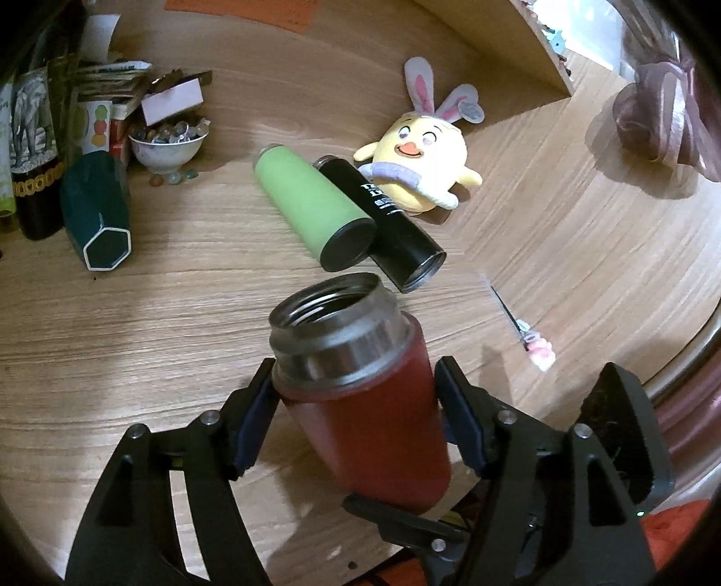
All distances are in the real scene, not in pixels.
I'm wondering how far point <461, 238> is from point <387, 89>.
approximately 0.302 metres
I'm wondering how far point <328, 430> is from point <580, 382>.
approximately 0.426 metres
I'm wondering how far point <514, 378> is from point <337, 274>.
approximately 0.249 metres
